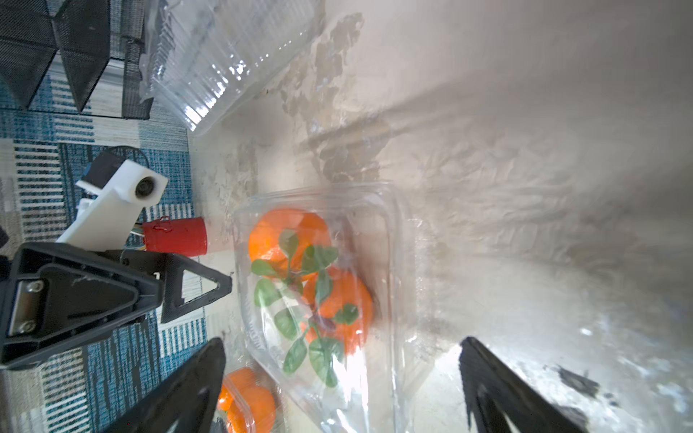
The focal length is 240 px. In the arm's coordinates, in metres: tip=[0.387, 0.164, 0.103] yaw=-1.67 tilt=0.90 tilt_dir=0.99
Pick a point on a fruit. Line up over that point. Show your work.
Fruit: pixel (359, 305)
Going straight down, the gripper lands at: (446, 293)
Error right in the picture ≈ -0.054 m
Error up in the picture ≈ -0.019 m
Picture right, in the arm's axes = (cos(yaw), sin(yaw)) = (cos(-1.67), sin(-1.67)) = (-0.099, -0.995)
Picture up, in the arm's axes = (-sin(yaw), cos(yaw)) = (0.995, -0.099)
Move = error right * picture right + error up * picture up = -0.054 * (-0.099, -0.995) + (-0.019) * (0.995, -0.099) = (-0.014, 0.056) m
New position = tip + move = (0.387, 0.164) + (-0.014, 0.056) = (0.373, 0.220) m
Distance to move = sqrt((-0.014)^2 + 0.056^2) = 0.058 m
Lined up to begin with (within 0.02 m)? 0.058 >= 0.02, so no
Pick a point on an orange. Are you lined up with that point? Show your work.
Orange: pixel (258, 397)
Going straight down, the gripper lands at: (446, 293)
Error right in the picture ≈ -0.248 m
Error up in the picture ≈ -0.213 m
Picture right, in the arm's axes = (cos(yaw), sin(yaw)) = (cos(-1.67), sin(-1.67)) = (-0.099, -0.995)
Picture up, in the arm's axes = (-sin(yaw), cos(yaw)) = (0.995, -0.099)
Move = error right * picture right + error up * picture up = -0.248 * (-0.099, -0.995) + (-0.213) * (0.995, -0.099) = (-0.187, 0.268) m
New position = tip + move = (0.387, 0.164) + (-0.187, 0.268) = (0.200, 0.432) m
Distance to move = sqrt((-0.187)^2 + 0.268^2) = 0.327 m
Lined up (within 0.02 m)? 0.327 >= 0.02, so no
